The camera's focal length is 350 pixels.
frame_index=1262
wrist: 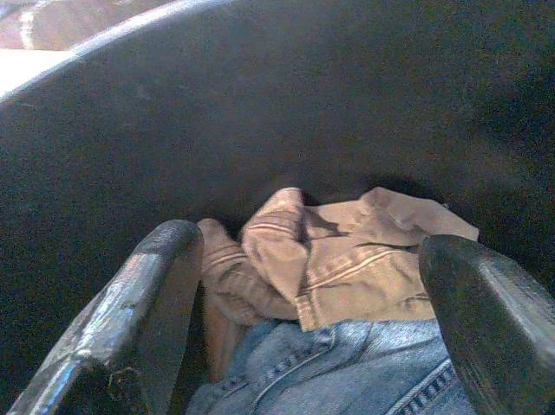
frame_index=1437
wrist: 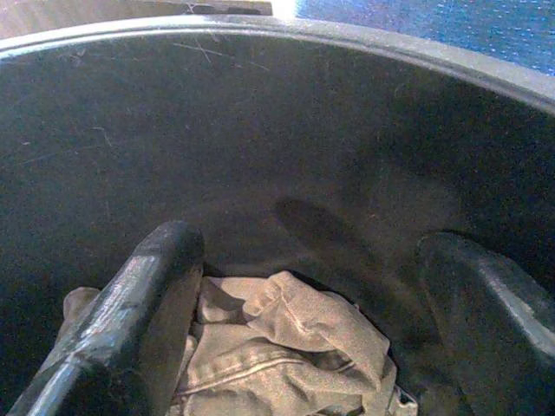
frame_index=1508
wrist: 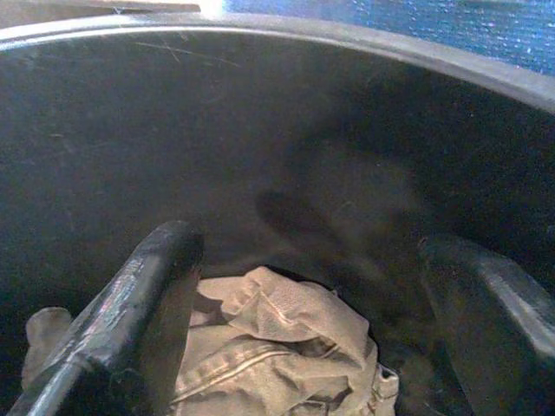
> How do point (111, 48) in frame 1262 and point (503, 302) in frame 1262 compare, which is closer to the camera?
point (503, 302) in frame 1262
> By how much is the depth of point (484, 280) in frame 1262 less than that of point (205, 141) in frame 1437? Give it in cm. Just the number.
6.4
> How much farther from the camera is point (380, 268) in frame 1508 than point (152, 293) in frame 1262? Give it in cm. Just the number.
10.3
